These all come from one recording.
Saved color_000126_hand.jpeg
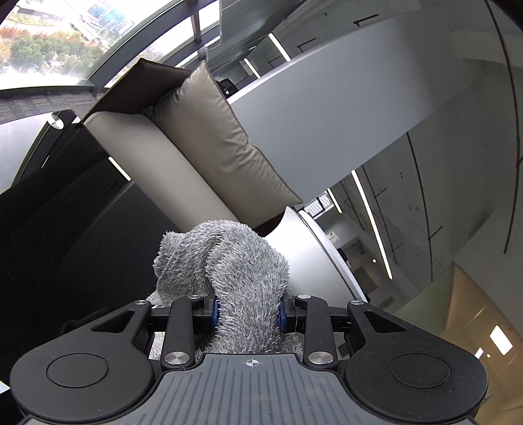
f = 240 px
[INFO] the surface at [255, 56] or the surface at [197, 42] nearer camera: surface at [197, 42]
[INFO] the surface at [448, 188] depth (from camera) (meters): 3.3
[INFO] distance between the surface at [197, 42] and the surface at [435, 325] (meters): 6.0
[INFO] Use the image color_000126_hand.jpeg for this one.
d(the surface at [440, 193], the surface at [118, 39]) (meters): 5.4
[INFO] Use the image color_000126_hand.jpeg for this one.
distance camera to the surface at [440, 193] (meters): 3.7
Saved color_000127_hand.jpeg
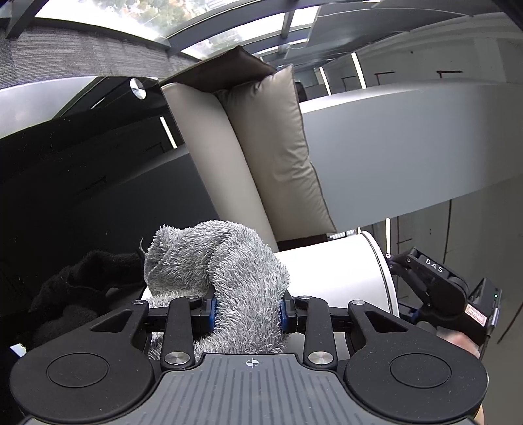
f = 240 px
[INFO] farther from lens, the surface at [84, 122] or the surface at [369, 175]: surface at [369, 175]
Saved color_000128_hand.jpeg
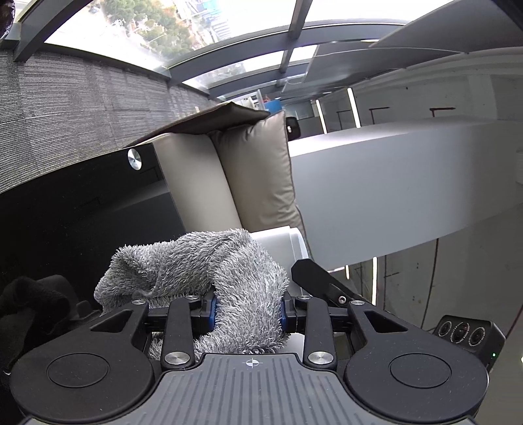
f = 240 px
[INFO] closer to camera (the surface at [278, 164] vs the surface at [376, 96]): surface at [278, 164]
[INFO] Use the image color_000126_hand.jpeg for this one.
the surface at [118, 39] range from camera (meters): 1.4
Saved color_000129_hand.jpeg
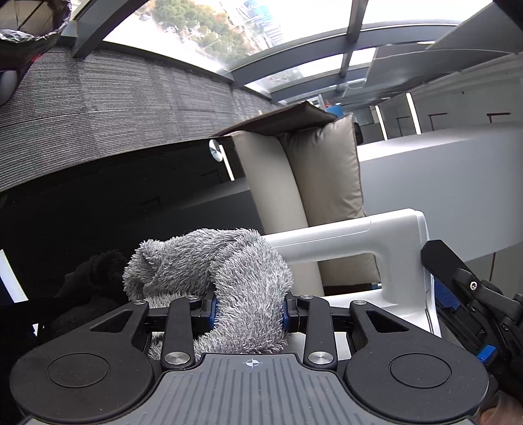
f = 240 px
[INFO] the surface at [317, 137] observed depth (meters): 1.2
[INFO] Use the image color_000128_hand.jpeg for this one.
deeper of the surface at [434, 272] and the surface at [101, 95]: surface at [434, 272]
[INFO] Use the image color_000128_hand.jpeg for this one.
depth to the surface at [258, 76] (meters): 3.2
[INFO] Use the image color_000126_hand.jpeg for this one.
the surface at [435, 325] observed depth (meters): 3.1
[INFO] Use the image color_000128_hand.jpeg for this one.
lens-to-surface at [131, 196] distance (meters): 0.4
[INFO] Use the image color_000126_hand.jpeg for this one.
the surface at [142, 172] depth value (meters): 0.7
